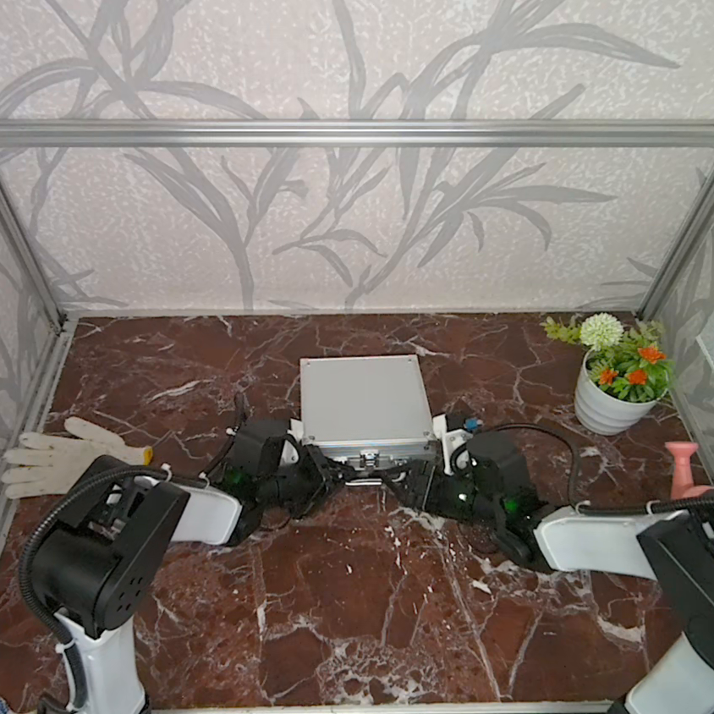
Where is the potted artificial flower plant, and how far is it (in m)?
(623, 372), 0.946 m
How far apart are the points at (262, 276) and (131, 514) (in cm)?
72.1
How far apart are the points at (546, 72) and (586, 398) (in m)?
0.500
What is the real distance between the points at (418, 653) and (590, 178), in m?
0.809
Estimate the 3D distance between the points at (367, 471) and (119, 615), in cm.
52.4
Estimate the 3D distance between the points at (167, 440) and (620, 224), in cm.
88.9
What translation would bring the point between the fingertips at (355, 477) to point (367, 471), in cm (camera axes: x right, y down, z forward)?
2.0, -0.4, 3.2
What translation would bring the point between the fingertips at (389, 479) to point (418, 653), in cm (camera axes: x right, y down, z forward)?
3.0, 21.8, -8.8
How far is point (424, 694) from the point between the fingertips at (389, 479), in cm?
28.5
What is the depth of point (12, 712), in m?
0.781
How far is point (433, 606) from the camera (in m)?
0.873
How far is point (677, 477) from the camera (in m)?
0.908
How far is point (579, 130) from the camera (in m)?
0.963
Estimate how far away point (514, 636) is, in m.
0.847
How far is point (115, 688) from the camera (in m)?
0.602
